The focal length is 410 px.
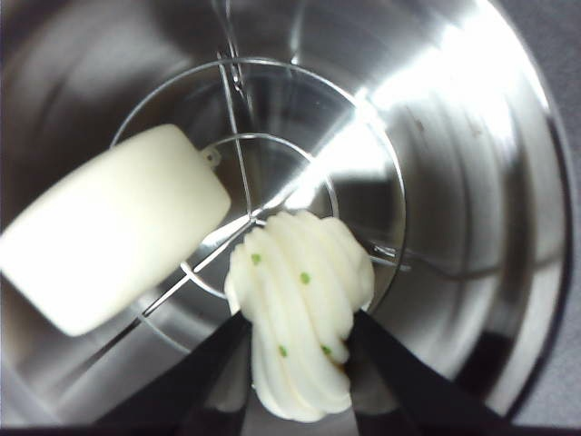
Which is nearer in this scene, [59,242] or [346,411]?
[59,242]

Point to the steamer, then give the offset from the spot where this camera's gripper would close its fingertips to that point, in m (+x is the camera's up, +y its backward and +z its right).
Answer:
[473,182], offset (0.042, -0.020, 0.060)

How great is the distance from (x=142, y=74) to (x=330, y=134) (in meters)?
0.08

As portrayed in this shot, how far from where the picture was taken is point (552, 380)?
0.24 m

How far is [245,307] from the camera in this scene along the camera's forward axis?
0.367 feet

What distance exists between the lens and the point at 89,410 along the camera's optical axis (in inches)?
5.37

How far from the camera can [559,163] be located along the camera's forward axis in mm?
128

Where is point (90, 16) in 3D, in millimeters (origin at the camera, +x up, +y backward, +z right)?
(55, -114, -57)

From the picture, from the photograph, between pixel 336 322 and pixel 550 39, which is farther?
pixel 550 39

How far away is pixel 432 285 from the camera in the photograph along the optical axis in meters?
0.16

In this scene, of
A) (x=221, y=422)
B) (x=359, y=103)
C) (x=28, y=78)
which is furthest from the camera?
(x=359, y=103)

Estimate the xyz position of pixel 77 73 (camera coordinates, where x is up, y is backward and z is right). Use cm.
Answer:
(4.3, -12.2, -6.5)

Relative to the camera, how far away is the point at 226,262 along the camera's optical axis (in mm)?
187

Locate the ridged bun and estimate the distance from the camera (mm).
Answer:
(300, 308), 107 mm

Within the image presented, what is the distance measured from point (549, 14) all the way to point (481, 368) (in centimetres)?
18.8

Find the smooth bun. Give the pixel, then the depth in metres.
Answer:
(109,236), 0.099 metres

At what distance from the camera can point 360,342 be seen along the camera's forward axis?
0.10 meters

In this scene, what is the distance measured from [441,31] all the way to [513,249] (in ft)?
0.24

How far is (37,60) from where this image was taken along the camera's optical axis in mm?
109

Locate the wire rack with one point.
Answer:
[273, 163]
